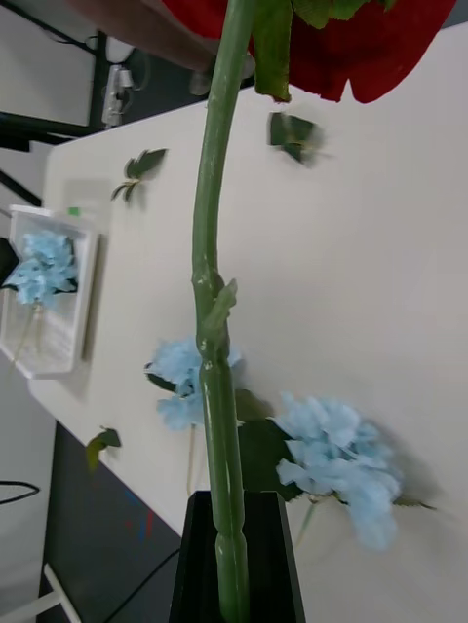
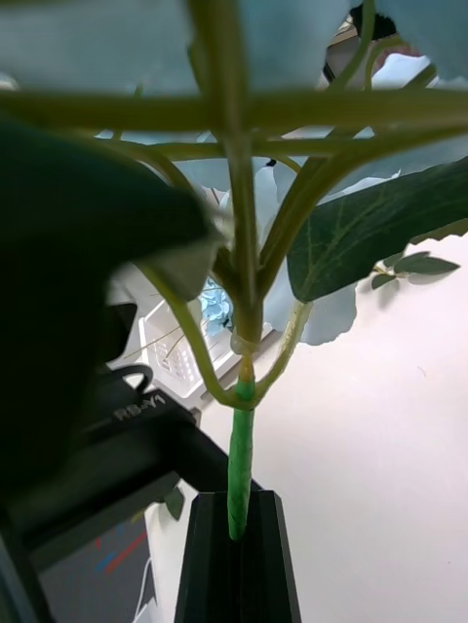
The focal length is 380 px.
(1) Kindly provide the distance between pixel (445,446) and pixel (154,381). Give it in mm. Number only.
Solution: 498
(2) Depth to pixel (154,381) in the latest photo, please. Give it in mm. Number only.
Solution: 739
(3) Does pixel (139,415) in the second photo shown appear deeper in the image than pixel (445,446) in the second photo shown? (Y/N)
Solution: N
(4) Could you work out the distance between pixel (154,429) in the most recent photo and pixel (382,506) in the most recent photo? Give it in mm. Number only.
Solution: 355
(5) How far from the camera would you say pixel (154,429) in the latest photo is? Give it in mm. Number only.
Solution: 191
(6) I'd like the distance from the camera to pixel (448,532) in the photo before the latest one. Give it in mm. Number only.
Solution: 364
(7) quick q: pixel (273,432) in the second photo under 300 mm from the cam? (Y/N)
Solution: N
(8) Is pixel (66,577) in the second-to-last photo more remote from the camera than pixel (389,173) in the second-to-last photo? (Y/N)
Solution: Y
